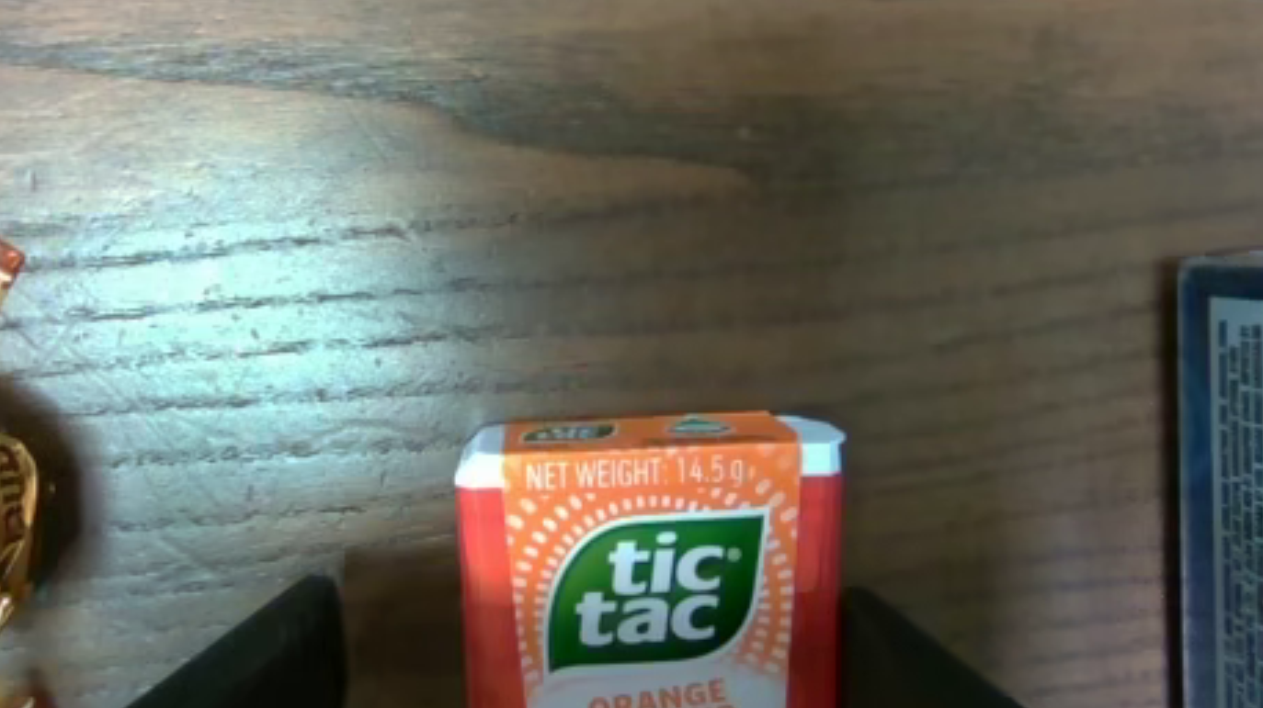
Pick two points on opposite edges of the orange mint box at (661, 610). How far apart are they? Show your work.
True size ≈ 3.5 cm
Edges: (467, 610), (834, 610)
Apparent size = 834 - 467 = 367 px
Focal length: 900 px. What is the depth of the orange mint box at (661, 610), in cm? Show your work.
Depth = focal length · true size / apparent size = 900 · 3.5 / 367 = 8.6 cm
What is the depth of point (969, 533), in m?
0.107
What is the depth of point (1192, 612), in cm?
10.1
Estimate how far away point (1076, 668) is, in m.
0.108
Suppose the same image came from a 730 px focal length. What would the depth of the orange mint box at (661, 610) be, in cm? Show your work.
Depth = focal length · true size / apparent size = 730 · 3.5 / 367 = 7.0 cm
